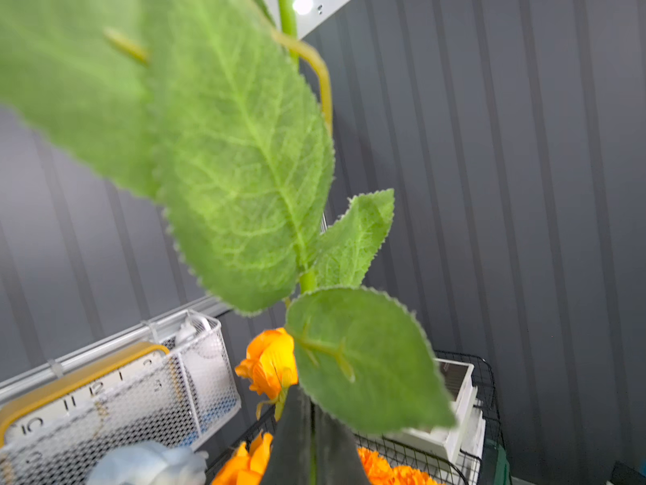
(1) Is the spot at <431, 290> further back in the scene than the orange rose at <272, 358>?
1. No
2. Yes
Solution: 2. Yes
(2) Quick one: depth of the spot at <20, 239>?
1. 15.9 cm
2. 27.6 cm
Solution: 2. 27.6 cm
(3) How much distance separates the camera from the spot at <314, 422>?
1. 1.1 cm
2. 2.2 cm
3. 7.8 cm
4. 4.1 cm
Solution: 3. 7.8 cm
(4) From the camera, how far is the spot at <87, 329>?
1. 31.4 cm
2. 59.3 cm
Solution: 1. 31.4 cm
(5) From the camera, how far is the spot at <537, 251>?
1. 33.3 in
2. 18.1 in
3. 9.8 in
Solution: 2. 18.1 in
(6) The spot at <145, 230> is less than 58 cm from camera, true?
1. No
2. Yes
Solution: 2. Yes
